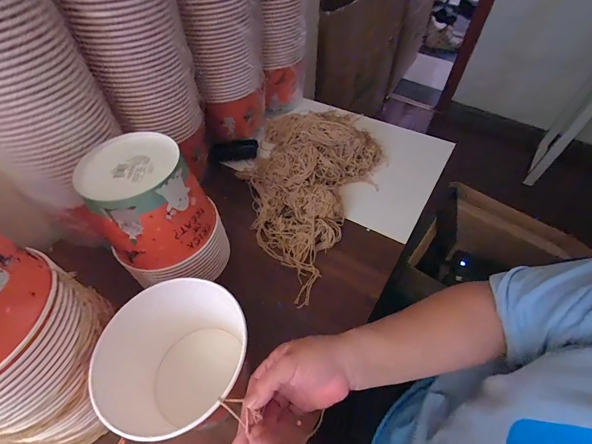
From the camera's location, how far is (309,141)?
641 mm

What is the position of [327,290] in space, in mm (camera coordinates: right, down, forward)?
(53, 116, 521)

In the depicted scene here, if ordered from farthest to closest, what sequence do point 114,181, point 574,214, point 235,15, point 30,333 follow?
1. point 574,214
2. point 235,15
3. point 114,181
4. point 30,333

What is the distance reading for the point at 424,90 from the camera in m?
2.195

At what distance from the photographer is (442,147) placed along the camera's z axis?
0.844 metres

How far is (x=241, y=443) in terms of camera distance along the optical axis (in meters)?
0.287

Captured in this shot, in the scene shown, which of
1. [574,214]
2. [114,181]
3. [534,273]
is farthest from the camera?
[574,214]

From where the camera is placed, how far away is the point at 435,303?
358 mm

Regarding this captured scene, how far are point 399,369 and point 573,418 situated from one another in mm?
136

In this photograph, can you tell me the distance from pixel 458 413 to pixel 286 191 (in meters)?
0.431

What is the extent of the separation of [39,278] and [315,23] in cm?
96.8

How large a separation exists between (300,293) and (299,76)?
0.565m

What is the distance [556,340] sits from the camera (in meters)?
0.271

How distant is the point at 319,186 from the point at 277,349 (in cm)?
32.6

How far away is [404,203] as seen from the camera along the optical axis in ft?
2.316

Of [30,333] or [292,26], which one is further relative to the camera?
[292,26]

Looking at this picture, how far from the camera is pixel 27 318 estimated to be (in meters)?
0.273

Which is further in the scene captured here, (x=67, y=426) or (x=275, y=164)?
(x=275, y=164)

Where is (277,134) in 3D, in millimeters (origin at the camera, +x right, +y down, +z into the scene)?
(-43, -208, 734)

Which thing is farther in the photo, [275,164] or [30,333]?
[275,164]

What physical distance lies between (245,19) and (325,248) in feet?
1.399

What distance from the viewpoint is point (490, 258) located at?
69.1cm

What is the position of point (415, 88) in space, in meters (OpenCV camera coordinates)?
(0.857, -0.955, 2.201)
